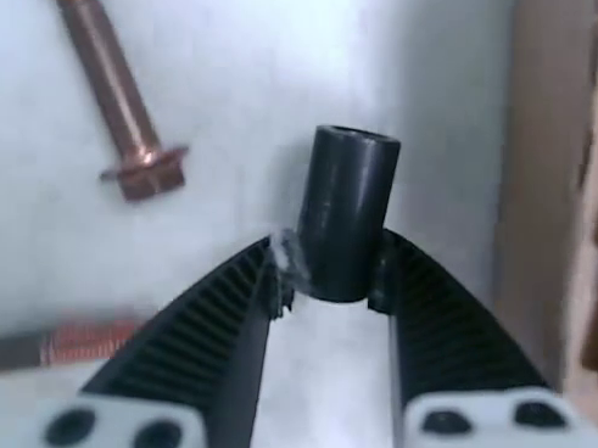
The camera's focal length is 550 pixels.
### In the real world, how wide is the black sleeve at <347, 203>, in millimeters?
18 millimeters

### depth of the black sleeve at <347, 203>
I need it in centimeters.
11.4 centimeters

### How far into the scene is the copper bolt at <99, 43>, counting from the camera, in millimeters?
122 millimeters

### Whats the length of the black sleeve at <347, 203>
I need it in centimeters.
3.7 centimeters

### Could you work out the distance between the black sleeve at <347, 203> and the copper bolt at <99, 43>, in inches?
2.6 inches

